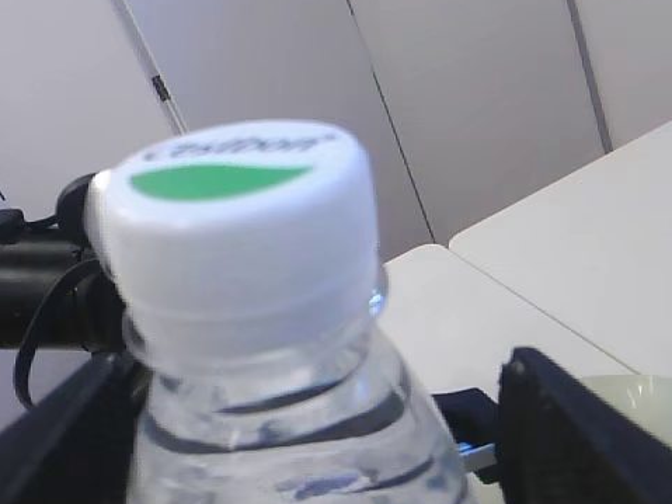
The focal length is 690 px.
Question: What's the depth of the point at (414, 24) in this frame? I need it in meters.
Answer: 1.344 meters

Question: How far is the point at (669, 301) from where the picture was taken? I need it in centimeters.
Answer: 65.7 centimeters

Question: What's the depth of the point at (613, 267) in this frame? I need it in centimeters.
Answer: 73.6 centimeters

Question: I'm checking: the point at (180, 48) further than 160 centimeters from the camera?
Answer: nope

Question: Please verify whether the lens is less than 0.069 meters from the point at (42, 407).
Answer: nope

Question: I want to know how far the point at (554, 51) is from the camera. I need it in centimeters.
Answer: 141.5 centimeters

